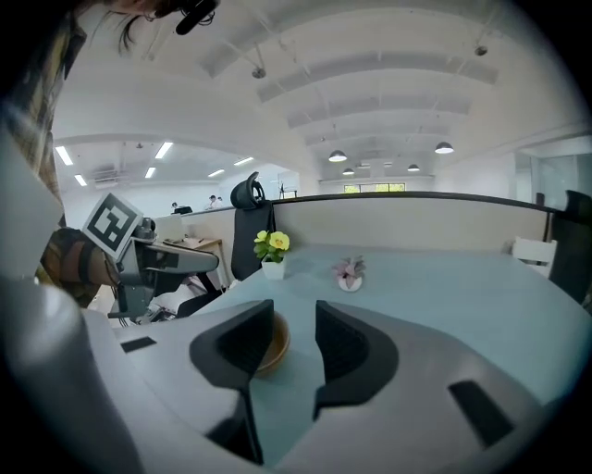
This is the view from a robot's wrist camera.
Point to a bowl. -> (278,345)
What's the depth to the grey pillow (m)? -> I can't answer that: there isn't a grey pillow in the photo.
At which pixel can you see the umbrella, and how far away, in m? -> The camera can't see the umbrella from here.
